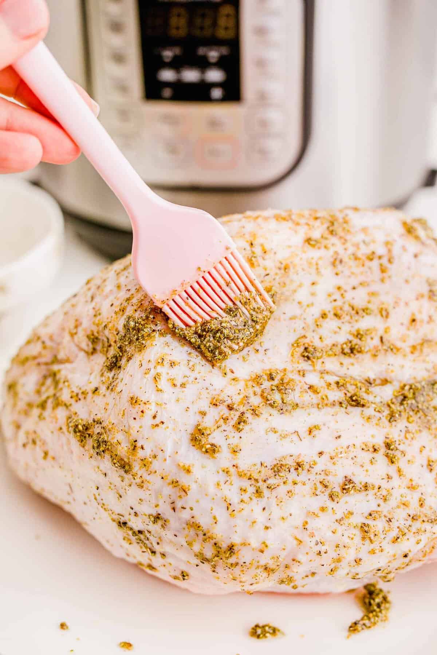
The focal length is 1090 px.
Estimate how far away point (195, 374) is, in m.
0.441
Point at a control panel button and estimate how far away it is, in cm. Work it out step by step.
Pixel: (218, 153)
Edges: (200, 151), (236, 154)
Span in pixels = √((236 − 200)² + (154 − 151)²) = 36 px
Physical span ≈ 2.1 cm
Distance from the camera = focal length × physical span / span in pixels = 1090 × 2.1 / 36 = 63.6 cm
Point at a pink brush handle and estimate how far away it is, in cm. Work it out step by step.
Pixel: (82, 125)
Edges: (27, 54), (143, 205)
Span in pixels = √((143 − 27)² + (205 − 54)²) = 190 px
Physical span ≈ 7.4 cm
Distance from the camera = focal length × physical span / span in pixels = 1090 × 7.4 / 190 = 42.5 cm
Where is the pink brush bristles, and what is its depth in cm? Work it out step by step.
Pixel: (215, 292)
Edges: (168, 316), (254, 275)
Span in pixels = √((254 − 168)² + (316 − 275)²) = 95 px
Physical span ≈ 3.9 cm
Distance from the camera = focal length × physical span / span in pixels = 1090 × 3.9 / 95 = 44.7 cm
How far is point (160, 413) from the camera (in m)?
0.432
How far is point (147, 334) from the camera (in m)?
0.444
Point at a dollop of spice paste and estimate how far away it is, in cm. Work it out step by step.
Pixel: (227, 329)
Edges: (192, 344), (272, 310)
Span in pixels = √((272 − 192)² + (344 − 310)²) = 87 px
Physical span ≈ 3.5 cm
Distance from the camera = focal length × physical span / span in pixels = 1090 × 3.5 / 87 = 43.9 cm
